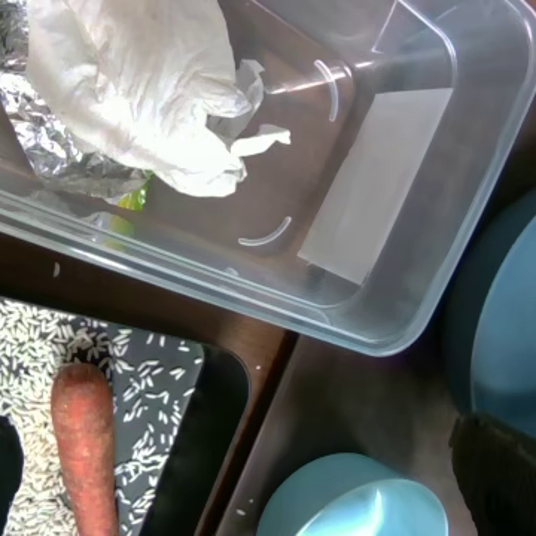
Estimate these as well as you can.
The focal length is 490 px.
Under 30 cm from my fingertips to the carrot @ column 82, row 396? True or false? true
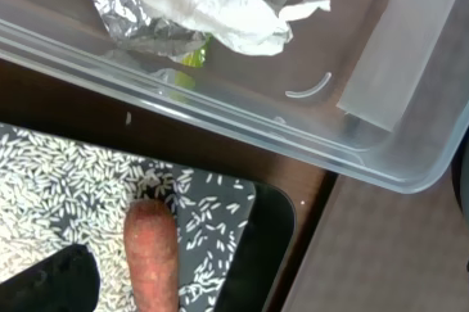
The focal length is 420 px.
Under 21 cm from my fingertips to the carrot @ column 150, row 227? True or false? true
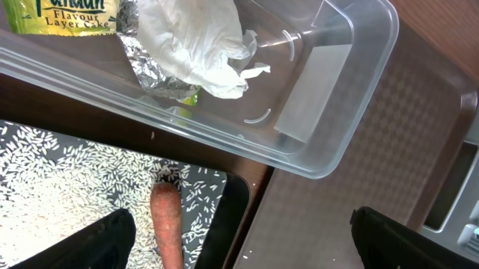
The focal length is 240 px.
Under 8 cm from my fingertips to the yellow-green wrapper? True or false? false
